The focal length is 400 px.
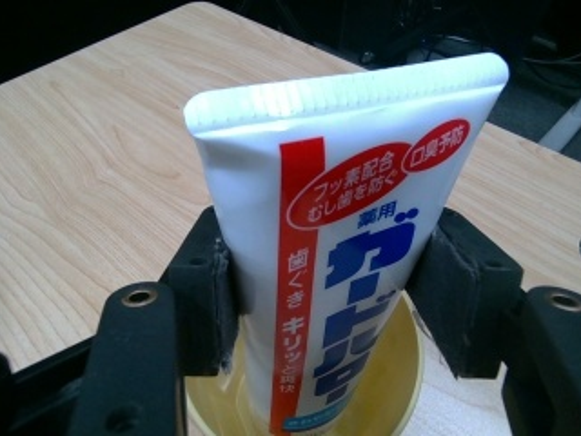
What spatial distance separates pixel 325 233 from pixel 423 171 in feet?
0.066

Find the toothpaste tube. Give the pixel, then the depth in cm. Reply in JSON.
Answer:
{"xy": [338, 200], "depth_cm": 6.6}

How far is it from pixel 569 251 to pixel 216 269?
0.959 feet

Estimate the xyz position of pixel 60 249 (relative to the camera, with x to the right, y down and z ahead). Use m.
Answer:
(-0.165, 0.023, 0.284)

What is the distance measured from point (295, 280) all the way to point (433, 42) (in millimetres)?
1870

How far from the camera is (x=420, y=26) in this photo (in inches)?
61.95

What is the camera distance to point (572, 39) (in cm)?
154.8

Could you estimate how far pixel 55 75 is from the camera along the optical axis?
42.6 centimetres

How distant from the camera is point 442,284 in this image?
0.274 ft

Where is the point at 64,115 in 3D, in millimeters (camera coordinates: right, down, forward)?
(-219, -99, 382)

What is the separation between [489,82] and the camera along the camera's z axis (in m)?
0.062

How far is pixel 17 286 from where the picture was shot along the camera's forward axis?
0.875ft

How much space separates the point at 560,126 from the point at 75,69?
146.9cm

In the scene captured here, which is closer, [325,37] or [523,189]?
[523,189]

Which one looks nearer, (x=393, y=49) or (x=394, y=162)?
(x=394, y=162)

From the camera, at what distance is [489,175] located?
0.323 m

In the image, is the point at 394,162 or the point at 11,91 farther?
the point at 11,91

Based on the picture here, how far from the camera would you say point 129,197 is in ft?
1.030
